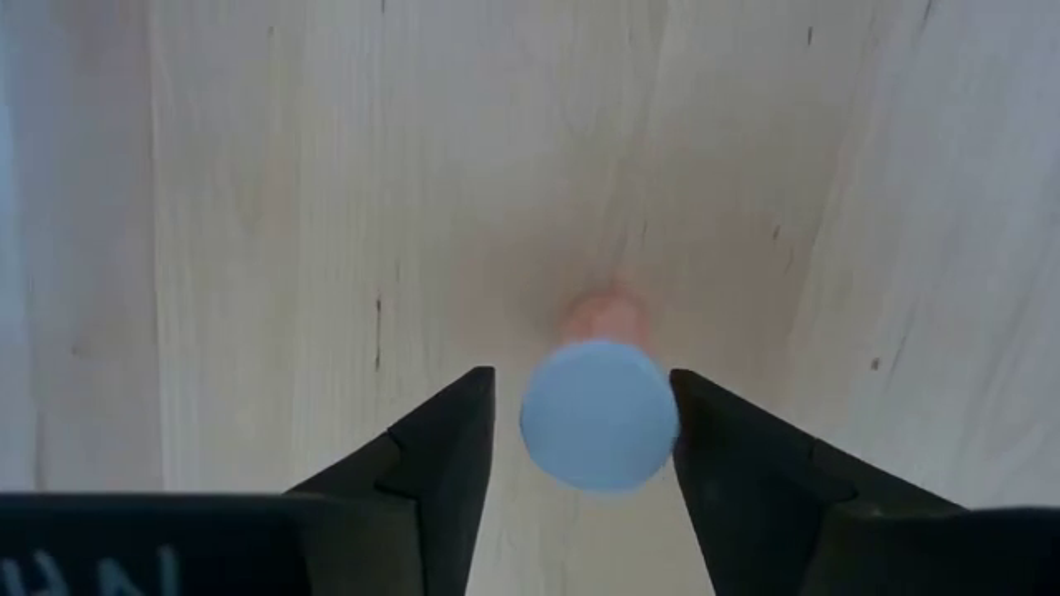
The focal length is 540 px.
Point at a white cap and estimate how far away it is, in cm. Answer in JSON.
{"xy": [600, 413], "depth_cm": 9.0}
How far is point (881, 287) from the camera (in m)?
0.134
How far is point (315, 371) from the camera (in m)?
0.166
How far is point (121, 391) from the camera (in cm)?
17.9
